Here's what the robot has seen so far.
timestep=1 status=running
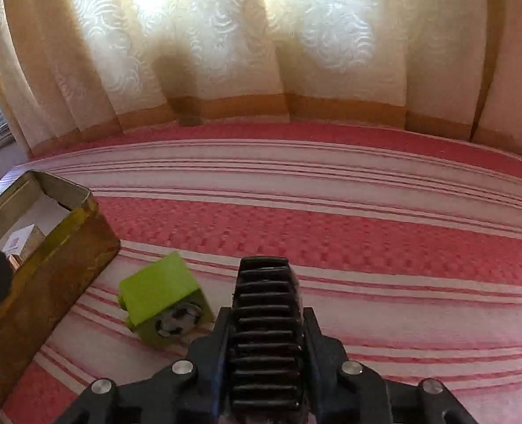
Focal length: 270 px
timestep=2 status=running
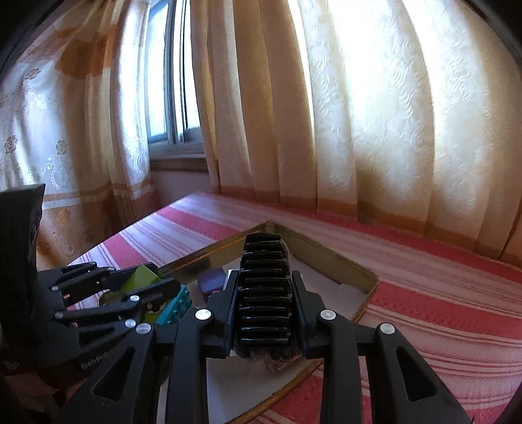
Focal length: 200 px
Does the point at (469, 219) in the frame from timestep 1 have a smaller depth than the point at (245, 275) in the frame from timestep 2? No
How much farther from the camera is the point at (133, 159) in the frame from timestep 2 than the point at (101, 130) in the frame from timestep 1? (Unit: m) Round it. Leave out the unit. 0.32
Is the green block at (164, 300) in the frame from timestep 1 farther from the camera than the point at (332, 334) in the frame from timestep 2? Yes
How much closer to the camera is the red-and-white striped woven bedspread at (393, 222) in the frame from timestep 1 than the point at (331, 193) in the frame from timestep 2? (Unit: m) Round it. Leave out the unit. 0.22
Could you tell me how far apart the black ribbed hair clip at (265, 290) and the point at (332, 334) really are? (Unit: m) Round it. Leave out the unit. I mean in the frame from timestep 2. 0.04
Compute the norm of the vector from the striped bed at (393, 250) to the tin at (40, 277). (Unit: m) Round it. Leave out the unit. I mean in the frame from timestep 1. 0.23
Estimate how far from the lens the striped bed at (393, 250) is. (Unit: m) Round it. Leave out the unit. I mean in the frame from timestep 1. 0.16
